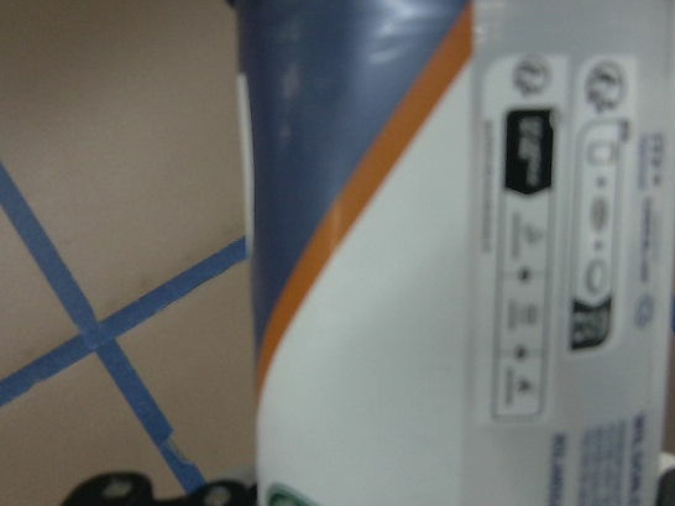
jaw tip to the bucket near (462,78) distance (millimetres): 117
